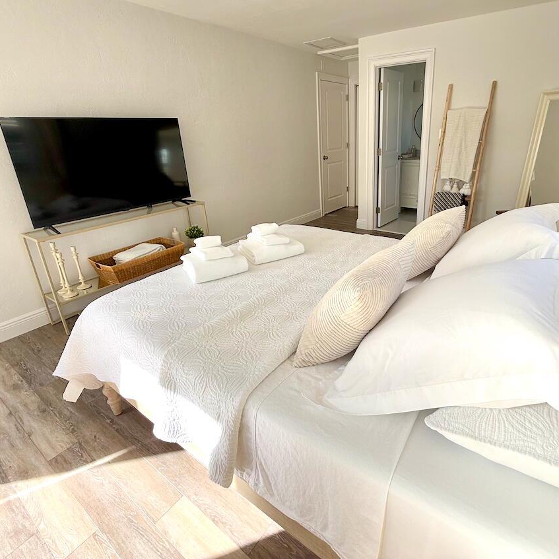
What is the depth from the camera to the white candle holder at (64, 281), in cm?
249.3
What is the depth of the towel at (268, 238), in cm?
218.8
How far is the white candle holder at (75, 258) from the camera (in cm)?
261.9
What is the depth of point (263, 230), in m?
2.19
